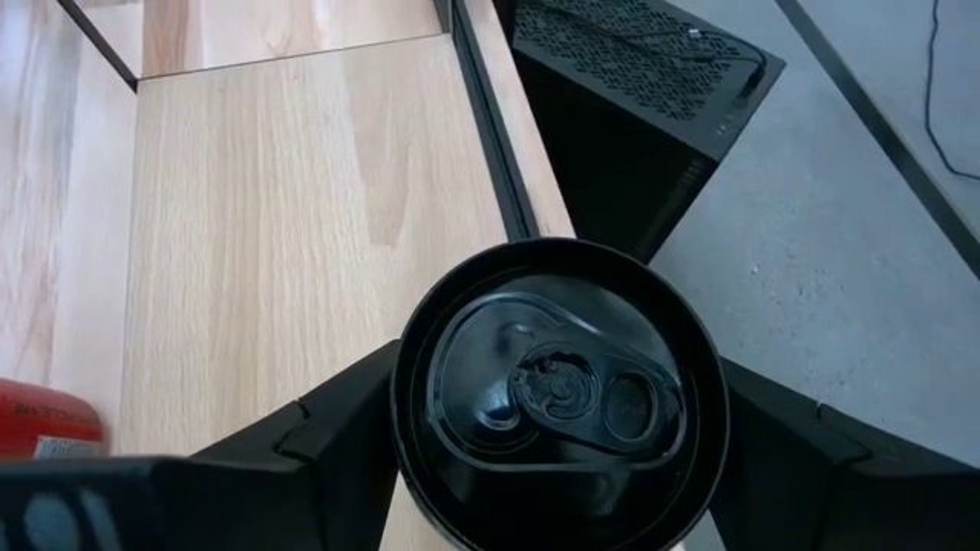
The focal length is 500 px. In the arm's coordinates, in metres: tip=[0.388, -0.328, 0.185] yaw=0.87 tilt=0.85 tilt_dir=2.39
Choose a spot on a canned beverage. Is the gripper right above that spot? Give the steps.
Canned beverage: at (553, 400)
Going straight down, the gripper lands at: (543, 362)
Gap right in the image: about -0.004 m
Gap up in the image: about -0.017 m
Image right, in the arm's axes = (cos(yaw), sin(yaw)) = (cos(0.87), sin(0.87)) = (0.645, 0.764)
Image up, in the arm's axes = (-sin(yaw), cos(yaw)) = (-0.764, 0.645)
Move = gap right * image right + gap up * image up = -0.004 * (0.645, 0.764) + (-0.017) * (-0.764, 0.645) = (0.010, -0.014) m
Target = tip + move = (0.388, -0.328) + (0.010, -0.014) = (0.398, -0.342) m
Distance to move = sqrt(0.010^2 + (-0.014)^2) = 0.017 m
Lined up (within 0.02 m)? 0.017 < 0.02, so yes
